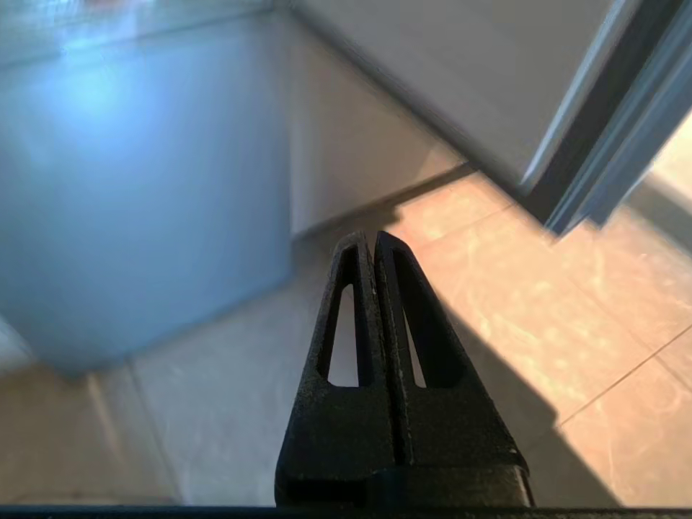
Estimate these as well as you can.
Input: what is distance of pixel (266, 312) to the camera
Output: ~126.1 cm
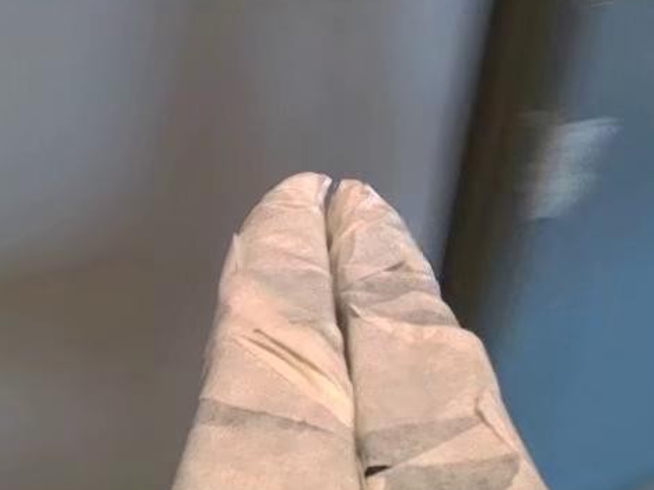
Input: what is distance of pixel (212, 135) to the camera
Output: ~61.9 cm
